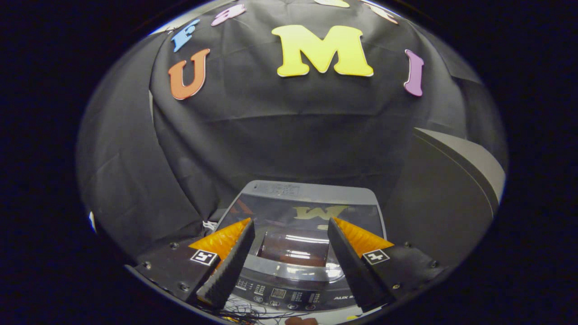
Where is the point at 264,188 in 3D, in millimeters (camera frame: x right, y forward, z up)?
(-68, 341, -67)

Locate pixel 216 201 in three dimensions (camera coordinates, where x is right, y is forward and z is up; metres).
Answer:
(-0.546, 0.895, -0.300)

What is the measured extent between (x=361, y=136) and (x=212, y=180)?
33.96 inches

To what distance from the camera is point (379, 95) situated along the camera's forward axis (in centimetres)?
43.1

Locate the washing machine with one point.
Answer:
(302, 234)

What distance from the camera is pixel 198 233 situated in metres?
0.847

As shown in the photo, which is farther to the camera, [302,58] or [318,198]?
[302,58]

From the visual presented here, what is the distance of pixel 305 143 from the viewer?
59.4cm

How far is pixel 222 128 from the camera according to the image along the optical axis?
605 mm

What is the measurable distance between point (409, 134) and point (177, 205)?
56.32 inches

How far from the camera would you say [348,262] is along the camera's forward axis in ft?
0.254

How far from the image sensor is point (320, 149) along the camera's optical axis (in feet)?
1.964

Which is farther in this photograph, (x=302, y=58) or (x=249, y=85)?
(x=249, y=85)

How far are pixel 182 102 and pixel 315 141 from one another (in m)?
0.748

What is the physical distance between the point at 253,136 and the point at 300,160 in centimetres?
24.0

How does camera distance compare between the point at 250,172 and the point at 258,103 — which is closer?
the point at 258,103

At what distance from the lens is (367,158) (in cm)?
58.6

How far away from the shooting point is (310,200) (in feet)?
0.971
